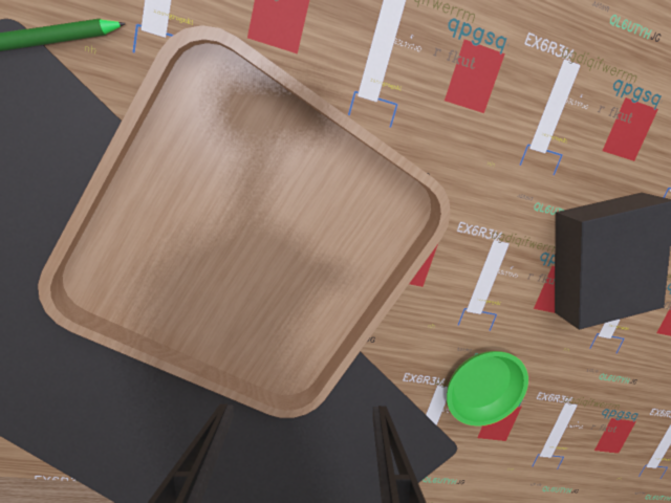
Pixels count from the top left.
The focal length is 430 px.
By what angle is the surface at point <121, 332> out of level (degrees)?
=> 89
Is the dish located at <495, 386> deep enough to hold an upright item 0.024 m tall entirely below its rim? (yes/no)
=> No
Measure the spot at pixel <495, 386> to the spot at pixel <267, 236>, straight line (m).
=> 0.270
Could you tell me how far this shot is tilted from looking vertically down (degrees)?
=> 21
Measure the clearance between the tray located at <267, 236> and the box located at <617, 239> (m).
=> 0.109
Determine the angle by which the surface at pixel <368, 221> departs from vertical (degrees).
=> 90
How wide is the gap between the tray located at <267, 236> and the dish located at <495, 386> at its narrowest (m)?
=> 0.100
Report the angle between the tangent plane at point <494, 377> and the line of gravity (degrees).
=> 90
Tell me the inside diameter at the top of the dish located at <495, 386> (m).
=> 0.074
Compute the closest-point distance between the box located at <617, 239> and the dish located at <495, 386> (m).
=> 0.055
